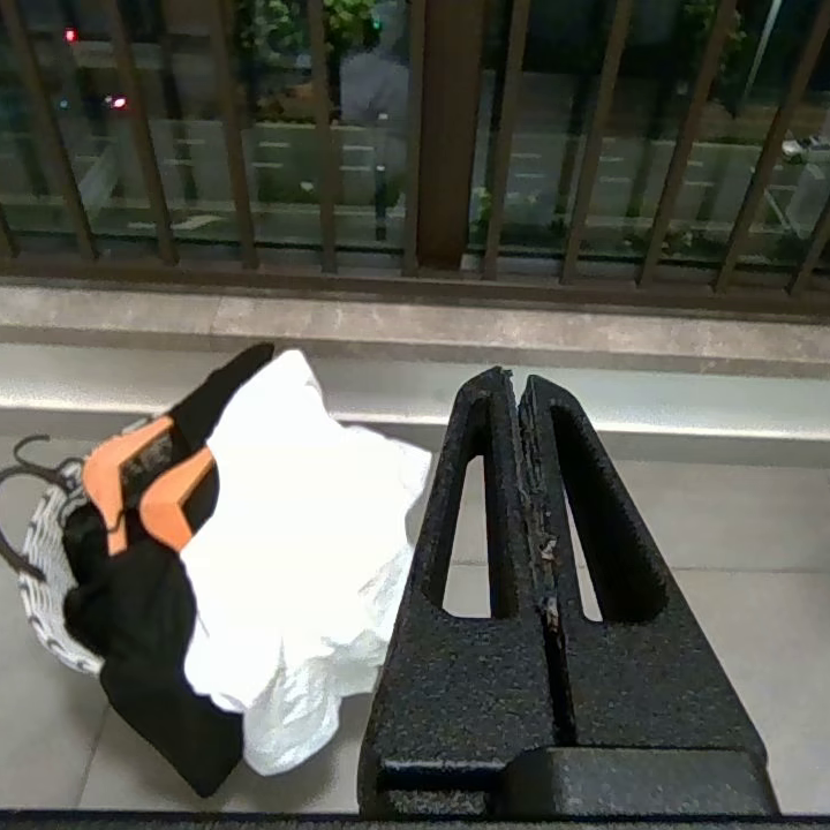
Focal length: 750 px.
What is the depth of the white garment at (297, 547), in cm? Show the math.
True size ~ 37.9 cm
Edges: (248, 762), (329, 415)
Size in pixels = sqrt((329 - 248)**2 + (762 - 415)**2) = 356 px
Distance = focal length * true size / size in pixels = 750 * 37.9 / 356 = 79.8 cm
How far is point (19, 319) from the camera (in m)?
1.14
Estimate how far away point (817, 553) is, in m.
1.27
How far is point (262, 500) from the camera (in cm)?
81.7
